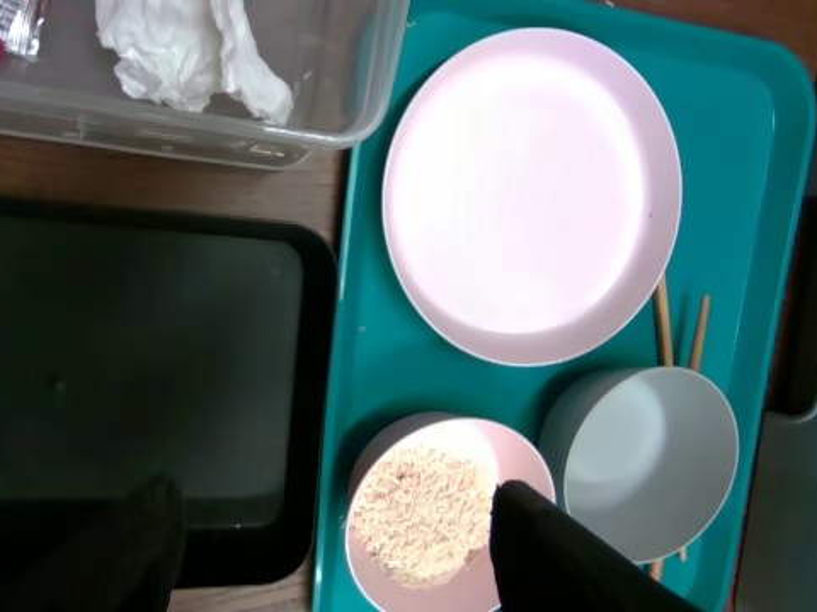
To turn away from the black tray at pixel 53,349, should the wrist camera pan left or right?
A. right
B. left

A. right

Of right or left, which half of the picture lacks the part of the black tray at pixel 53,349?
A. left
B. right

B. right

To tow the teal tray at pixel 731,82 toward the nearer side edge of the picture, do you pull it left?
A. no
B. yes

A. no

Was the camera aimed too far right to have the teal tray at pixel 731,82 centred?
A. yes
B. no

B. no

